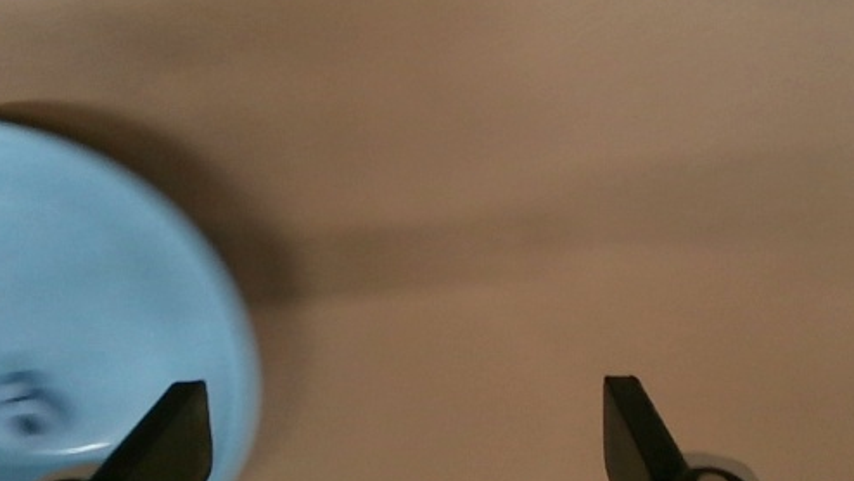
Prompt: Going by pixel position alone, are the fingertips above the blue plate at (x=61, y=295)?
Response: No.

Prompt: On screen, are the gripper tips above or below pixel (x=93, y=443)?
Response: In the picture, the gripper tips are above pixel (x=93, y=443).

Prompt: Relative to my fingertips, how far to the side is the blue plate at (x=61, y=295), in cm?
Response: 14 centimeters left to line up with the blue plate at (x=61, y=295).

